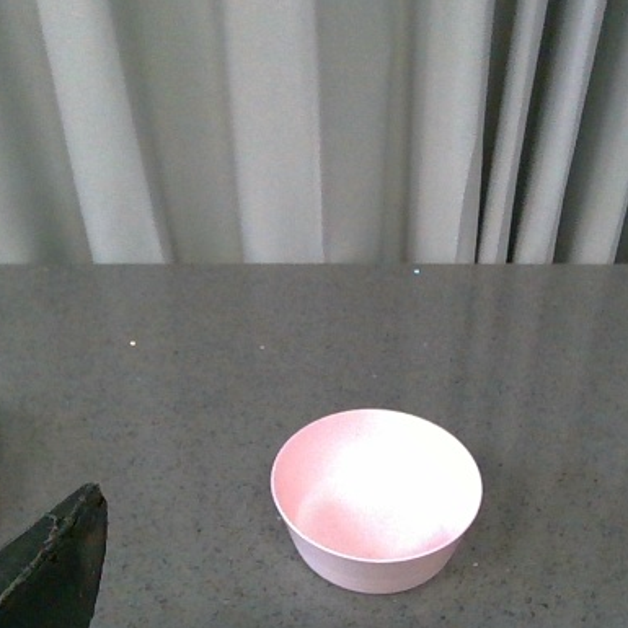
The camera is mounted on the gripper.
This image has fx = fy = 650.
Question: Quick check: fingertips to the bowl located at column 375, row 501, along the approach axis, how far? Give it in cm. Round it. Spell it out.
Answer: twenty-five centimetres

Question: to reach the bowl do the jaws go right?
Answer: yes

